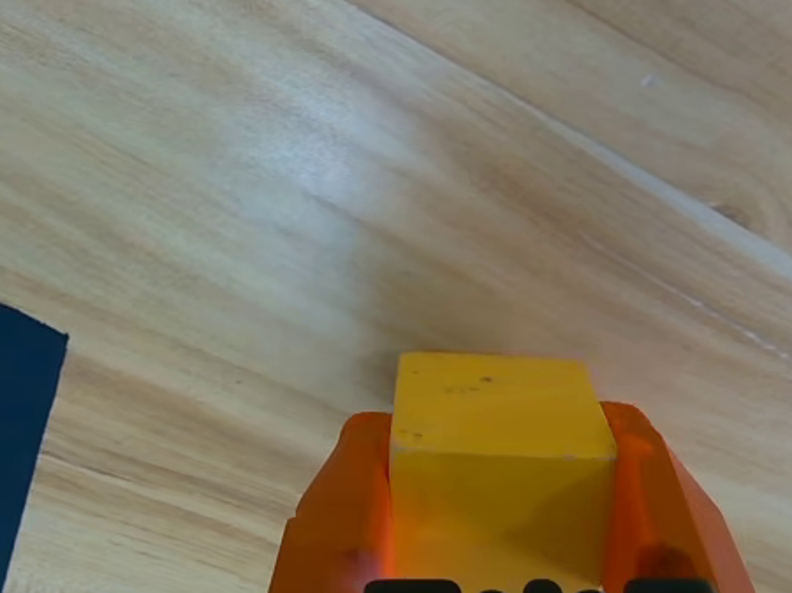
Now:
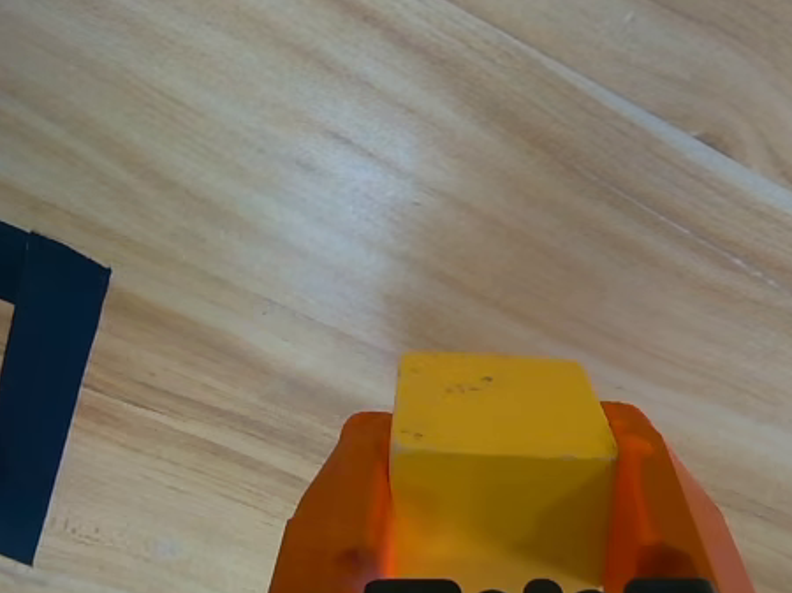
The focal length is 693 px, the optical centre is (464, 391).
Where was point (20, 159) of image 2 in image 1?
out of view
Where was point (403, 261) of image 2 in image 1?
[392, 331]
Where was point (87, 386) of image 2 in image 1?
[46, 452]
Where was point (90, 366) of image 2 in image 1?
[49, 432]
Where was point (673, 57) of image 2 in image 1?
[693, 123]
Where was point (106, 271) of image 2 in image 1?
[63, 337]
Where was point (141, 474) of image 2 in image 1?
[109, 540]
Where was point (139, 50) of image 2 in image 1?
[94, 103]
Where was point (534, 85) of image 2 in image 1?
[539, 150]
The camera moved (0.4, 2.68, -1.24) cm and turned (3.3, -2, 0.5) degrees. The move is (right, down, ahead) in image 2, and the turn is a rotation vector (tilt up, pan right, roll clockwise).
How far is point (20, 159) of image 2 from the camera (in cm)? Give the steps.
In image 1: out of view, so can't triangulate
Estimated depth ≈ 15.6 cm
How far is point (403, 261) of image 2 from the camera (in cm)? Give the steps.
In image 1: (392, 331)
Lens distortion: small
With the camera's turn undone = (392, 331) rotated by (-3.3, 2, -0.5) degrees = (416, 372)
Shift in y = 372 - 261 = 111 px
Pixels from centre = 372 - 391 = -19 px
Depth = (focal length · move down - pixels from centre · move ahead) / shift = (693 · 2.68 - (-19) · (-1.24)) / 111 = (1857.24 - 23.56) / 111 = 1833.68 / 111 = 16.5 cm
